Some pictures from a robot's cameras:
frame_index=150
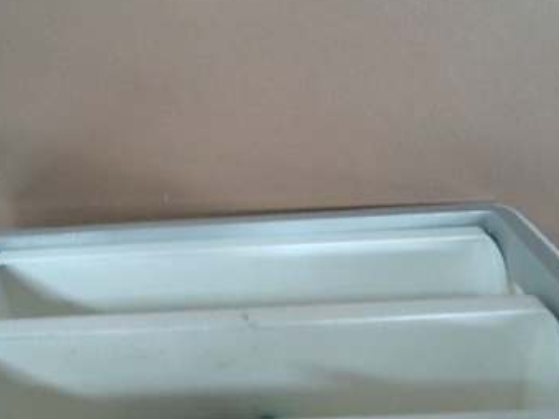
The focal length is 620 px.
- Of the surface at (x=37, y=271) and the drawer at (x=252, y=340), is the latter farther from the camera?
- No.
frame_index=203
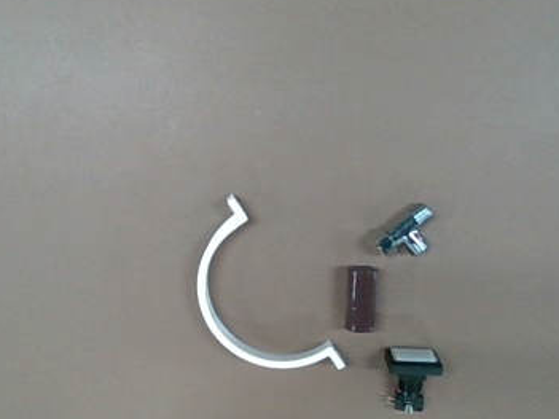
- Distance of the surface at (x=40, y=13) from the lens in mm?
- 593 millimetres.
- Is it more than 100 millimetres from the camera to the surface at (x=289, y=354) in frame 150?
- Yes.
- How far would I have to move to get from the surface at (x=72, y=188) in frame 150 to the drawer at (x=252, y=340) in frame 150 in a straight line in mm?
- 139 millimetres.
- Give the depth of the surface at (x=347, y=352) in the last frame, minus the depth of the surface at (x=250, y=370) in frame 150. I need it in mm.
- 368 millimetres.
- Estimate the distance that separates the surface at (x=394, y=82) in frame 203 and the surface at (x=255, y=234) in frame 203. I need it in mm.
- 196 millimetres.
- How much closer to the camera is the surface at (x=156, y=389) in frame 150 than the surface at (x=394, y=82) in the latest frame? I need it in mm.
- 341 millimetres.
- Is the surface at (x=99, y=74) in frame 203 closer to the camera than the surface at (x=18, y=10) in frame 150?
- No.
